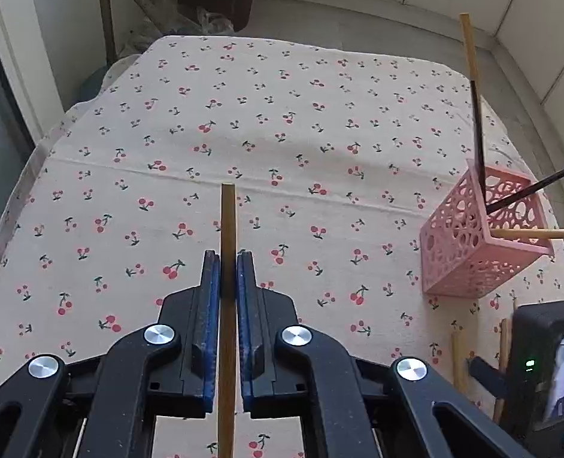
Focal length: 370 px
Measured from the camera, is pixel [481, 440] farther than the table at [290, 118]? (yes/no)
No.
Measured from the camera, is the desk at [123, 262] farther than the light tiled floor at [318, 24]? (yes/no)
No.
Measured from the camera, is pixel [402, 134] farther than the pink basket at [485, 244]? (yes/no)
Yes.
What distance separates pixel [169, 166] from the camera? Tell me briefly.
Pixel [169, 166] lies at roughly 13.0 in from the camera.
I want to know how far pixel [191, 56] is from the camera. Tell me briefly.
Pixel [191, 56] sits 16.5 in from the camera.
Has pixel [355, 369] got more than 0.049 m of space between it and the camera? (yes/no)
Yes.
